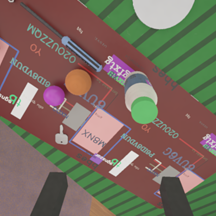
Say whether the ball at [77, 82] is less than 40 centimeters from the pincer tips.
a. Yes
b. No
a. Yes

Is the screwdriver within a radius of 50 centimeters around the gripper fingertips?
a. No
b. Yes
b. Yes

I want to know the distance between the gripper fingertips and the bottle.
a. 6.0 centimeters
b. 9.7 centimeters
b. 9.7 centimeters

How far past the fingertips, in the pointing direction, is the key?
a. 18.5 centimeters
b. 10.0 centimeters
a. 18.5 centimeters

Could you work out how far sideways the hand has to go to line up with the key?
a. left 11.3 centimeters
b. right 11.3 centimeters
a. left 11.3 centimeters

